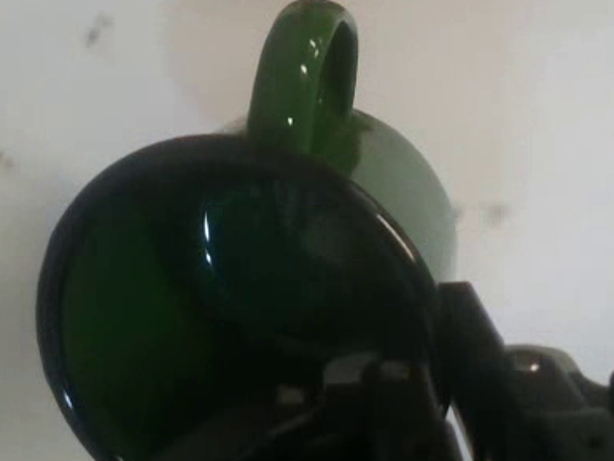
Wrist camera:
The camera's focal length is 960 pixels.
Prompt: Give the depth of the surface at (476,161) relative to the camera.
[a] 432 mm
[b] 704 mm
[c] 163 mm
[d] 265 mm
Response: [a] 432 mm

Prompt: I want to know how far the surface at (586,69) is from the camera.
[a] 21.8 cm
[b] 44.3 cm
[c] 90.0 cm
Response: [b] 44.3 cm

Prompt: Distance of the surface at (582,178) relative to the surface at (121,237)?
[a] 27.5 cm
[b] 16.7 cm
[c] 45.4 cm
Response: [a] 27.5 cm

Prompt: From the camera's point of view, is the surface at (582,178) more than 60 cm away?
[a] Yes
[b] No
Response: [b] No

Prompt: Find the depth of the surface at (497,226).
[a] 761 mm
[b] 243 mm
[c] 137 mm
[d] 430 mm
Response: [d] 430 mm

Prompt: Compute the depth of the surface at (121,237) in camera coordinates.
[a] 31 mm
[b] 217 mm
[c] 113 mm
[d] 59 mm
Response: [b] 217 mm

